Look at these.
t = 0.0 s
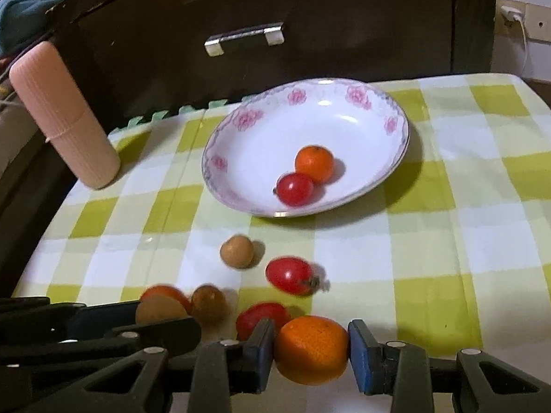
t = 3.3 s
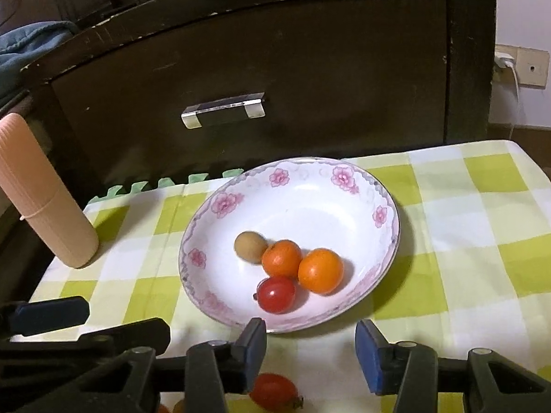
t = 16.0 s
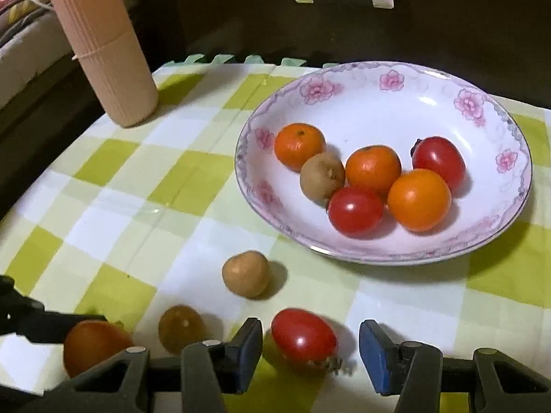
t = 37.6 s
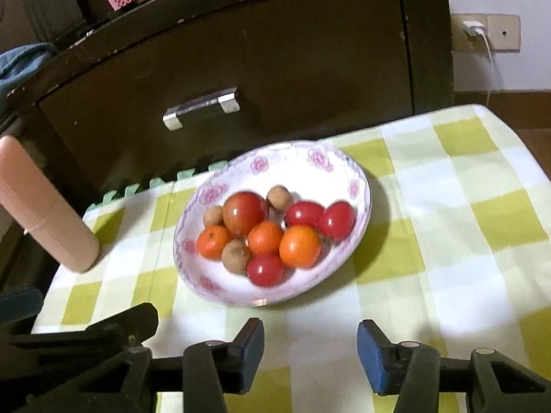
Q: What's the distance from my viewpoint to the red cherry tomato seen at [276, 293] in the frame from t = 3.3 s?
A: About 244 mm
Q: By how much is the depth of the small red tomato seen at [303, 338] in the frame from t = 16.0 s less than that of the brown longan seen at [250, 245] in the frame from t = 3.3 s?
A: 127 mm
